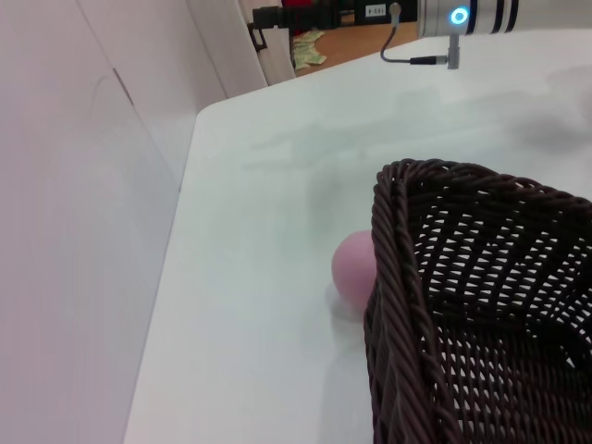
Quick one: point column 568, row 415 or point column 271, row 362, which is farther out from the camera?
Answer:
point column 271, row 362
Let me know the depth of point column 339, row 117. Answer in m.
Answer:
about 0.756 m
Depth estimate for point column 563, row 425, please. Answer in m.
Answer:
about 0.348 m
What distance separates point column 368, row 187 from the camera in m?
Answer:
about 0.623 m
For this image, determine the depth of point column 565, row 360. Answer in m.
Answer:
about 0.386 m
